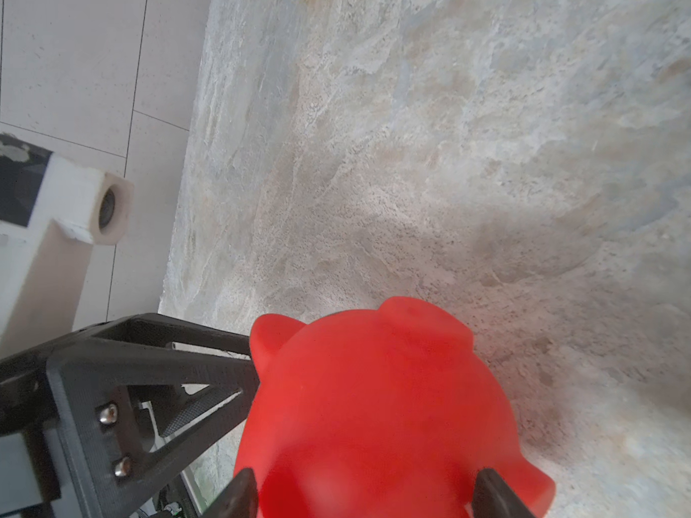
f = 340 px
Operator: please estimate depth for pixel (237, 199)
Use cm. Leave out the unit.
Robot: 35.5
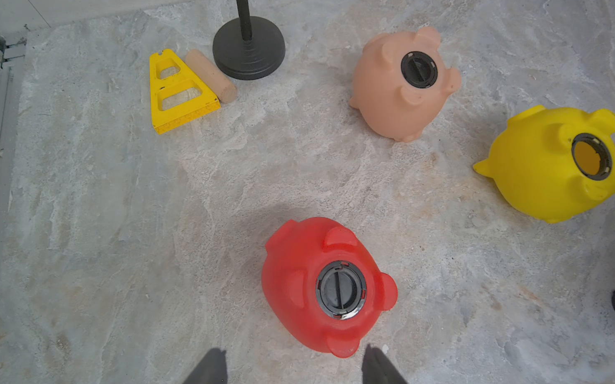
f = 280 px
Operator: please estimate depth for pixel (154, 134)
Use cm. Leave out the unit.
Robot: 37.6
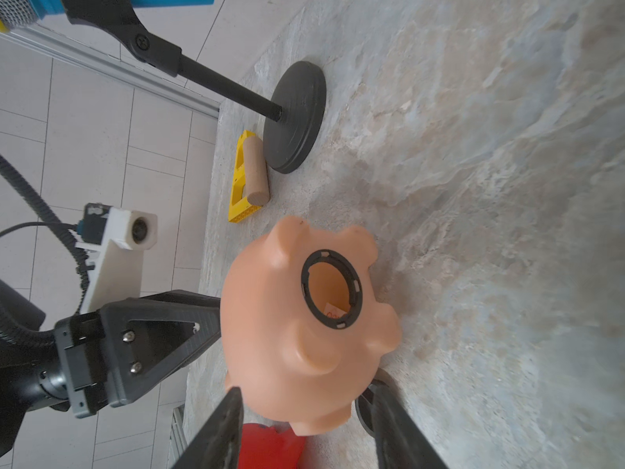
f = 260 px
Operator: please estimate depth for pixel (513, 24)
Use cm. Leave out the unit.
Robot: 15.0
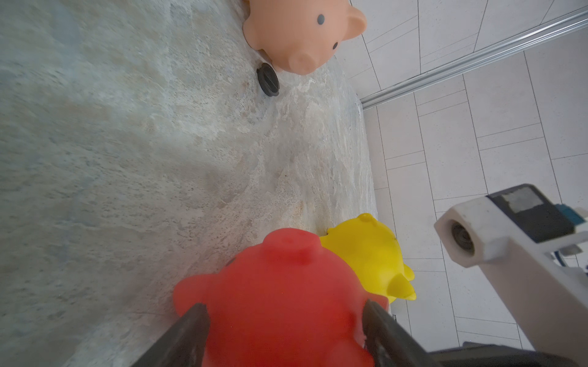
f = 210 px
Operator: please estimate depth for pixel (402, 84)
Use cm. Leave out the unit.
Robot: 71.2
